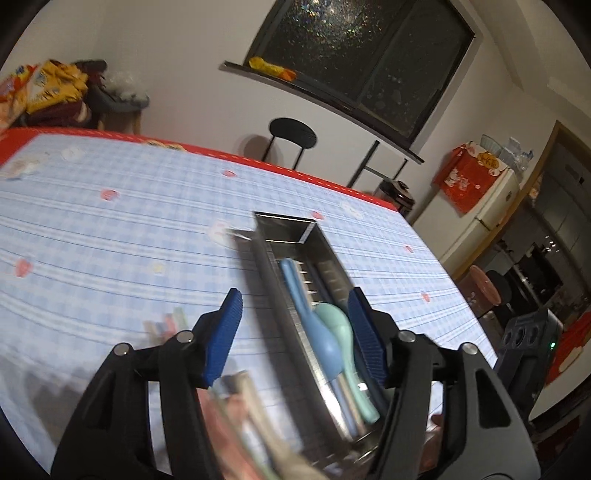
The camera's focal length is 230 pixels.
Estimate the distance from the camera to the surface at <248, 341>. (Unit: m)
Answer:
About 0.19m
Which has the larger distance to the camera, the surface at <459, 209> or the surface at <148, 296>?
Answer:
The surface at <459, 209>
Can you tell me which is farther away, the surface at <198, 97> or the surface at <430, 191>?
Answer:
The surface at <430, 191>
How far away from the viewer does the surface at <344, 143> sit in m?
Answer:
About 1.32m
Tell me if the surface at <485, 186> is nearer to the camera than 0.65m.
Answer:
No
